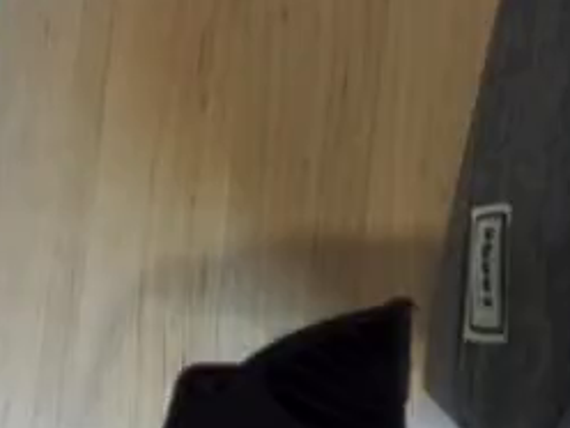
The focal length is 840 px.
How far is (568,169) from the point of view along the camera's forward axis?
211 mm

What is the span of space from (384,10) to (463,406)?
136 mm

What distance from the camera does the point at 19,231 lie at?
302 millimetres

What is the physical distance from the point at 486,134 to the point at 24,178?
15.9 centimetres

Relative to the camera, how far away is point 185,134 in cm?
29.6

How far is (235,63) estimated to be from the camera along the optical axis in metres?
0.296

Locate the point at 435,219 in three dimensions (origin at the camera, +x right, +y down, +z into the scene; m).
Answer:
(0.050, 0.002, 0.274)

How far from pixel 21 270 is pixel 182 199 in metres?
0.060

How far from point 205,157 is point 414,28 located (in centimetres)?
8.3

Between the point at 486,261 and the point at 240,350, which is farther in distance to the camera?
the point at 240,350

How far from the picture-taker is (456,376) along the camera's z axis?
243 mm

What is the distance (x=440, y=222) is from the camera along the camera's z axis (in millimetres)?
273

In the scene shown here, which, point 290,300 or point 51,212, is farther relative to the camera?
point 51,212

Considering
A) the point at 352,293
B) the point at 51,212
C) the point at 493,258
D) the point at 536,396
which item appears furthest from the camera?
the point at 51,212

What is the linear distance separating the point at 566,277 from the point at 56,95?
188mm

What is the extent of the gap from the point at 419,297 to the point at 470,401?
0.158ft

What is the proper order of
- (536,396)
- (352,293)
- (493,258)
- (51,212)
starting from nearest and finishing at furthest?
(536,396), (493,258), (352,293), (51,212)

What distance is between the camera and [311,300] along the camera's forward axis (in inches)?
10.94

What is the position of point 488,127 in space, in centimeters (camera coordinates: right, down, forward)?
(6.0, -2.6, 24.5)

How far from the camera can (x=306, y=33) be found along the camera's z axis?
29.3 cm

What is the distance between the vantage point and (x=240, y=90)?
0.294 m

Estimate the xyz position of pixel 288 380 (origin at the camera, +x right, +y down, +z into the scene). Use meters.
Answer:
(0.001, 0.029, 0.143)

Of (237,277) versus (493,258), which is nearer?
(493,258)
